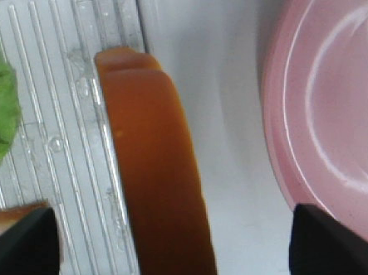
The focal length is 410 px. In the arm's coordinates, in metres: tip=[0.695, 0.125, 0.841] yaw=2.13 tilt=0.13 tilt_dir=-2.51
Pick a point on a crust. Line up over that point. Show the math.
Crust: pixel (167, 220)
Going straight down, the gripper lands at: (172, 235)
Error right in the image ≈ -0.002 m
Error up in the image ≈ 0.016 m
Image right, in the arm's axes = (cos(yaw), sin(yaw)) = (cos(2.13), sin(2.13)) = (-0.531, 0.848)
Image up, in the arm's axes = (-sin(yaw), cos(yaw)) = (-0.848, -0.531)
Move = error right * image right + error up * image up = -0.002 * (-0.531, 0.848) + 0.016 * (-0.848, -0.531) = (-0.013, -0.010) m
Target = tip + move = (0.695, 0.125) + (-0.013, -0.010) = (0.682, 0.115) m
Distance to move = sqrt((-0.013)^2 + (-0.010)^2) = 0.016 m
Lined up before moving (within 0.02 m)? 0.016 < 0.02, so yes
